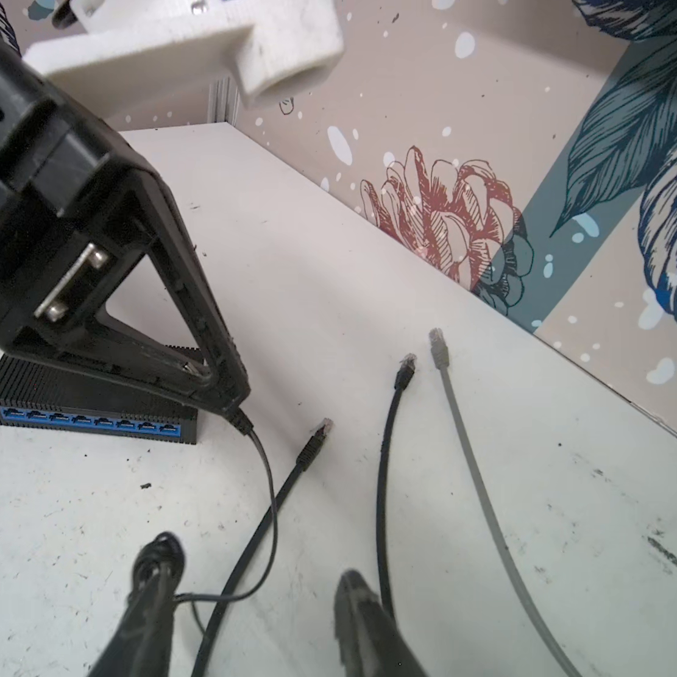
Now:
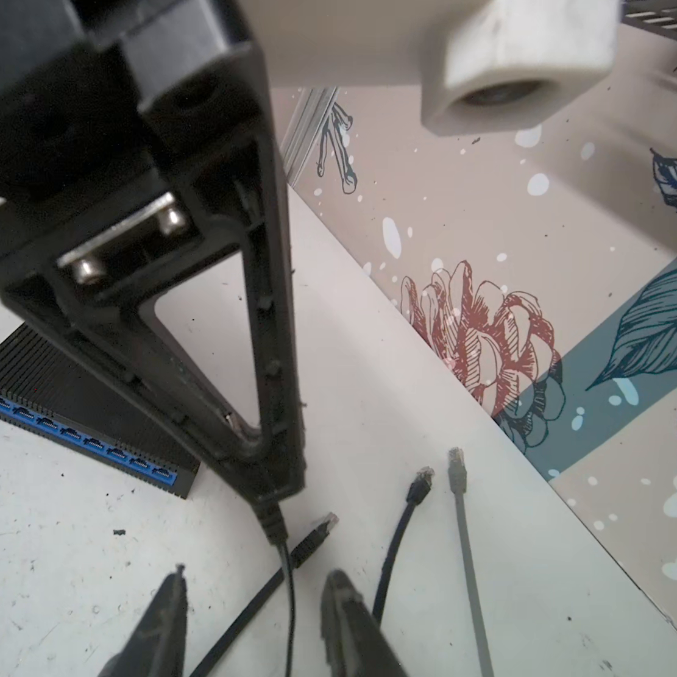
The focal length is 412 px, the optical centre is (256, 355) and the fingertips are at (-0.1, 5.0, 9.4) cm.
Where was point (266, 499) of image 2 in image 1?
[229, 408]
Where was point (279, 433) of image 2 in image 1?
[221, 363]
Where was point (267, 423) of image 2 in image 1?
[212, 360]
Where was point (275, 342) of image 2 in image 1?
[196, 307]
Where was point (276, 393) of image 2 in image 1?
[210, 339]
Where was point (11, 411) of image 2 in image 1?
[26, 417]
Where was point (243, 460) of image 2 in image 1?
[204, 389]
